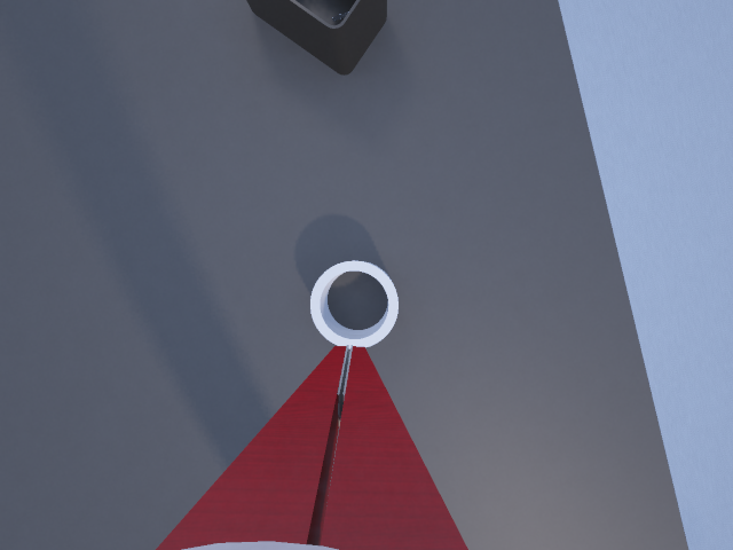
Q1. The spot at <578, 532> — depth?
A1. 40.5 cm

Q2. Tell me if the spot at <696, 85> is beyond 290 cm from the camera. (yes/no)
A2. no

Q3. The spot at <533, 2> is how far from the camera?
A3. 38.1 cm

